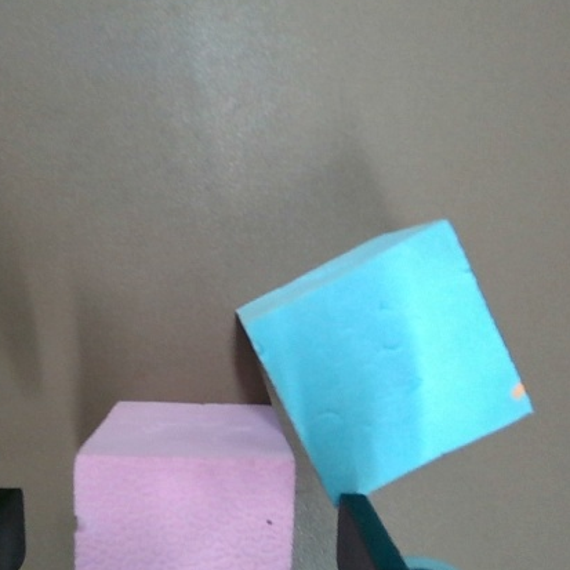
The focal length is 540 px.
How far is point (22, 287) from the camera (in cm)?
20.0
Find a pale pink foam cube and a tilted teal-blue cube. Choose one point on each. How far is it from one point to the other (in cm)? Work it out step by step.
Pale pink foam cube: at (184, 519), depth ≈ 14.3 cm
Tilted teal-blue cube: at (384, 376), depth ≈ 14.5 cm
Gap across the image ≈ 6.6 cm
Depth gap = 14.5 − 14.3 = 0.2 cm
Distance = √(gap across the image² + depth gap²) = √(6.6² + 0.2²) = 6.6 cm
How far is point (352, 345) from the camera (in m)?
0.14
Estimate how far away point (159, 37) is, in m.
0.19
